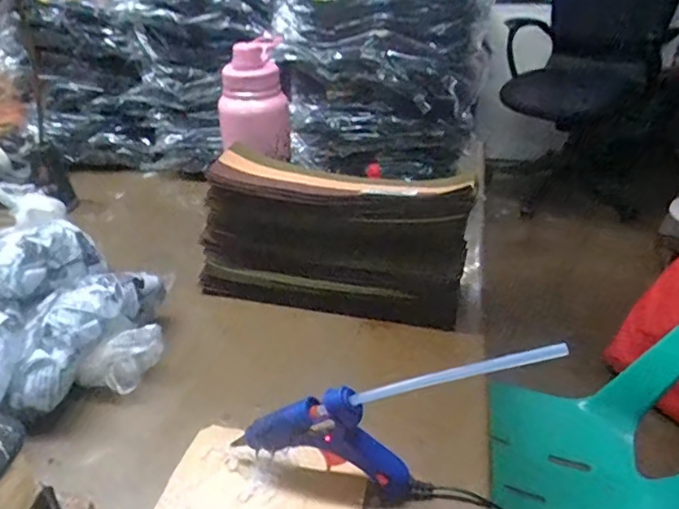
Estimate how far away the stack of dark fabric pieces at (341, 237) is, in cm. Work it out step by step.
Edges: (200, 239), (465, 239)
Real span ≈ 30.2 cm
Apparent span = 465 - 200 = 265 px
Focal length ≈ 560 px
Distance = focal length * real span / apparent span = 560 * 30.2 / 265 = 63.8 cm
